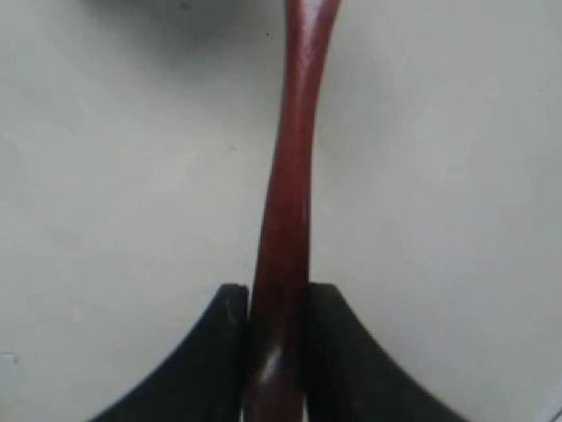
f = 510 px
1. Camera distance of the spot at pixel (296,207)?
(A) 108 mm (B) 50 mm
A
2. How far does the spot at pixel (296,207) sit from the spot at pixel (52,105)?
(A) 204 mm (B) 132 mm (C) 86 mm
B
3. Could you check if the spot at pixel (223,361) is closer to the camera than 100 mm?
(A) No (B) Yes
B
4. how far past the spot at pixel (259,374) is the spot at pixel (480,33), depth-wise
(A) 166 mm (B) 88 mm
A
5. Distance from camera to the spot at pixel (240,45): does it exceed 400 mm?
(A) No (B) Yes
A
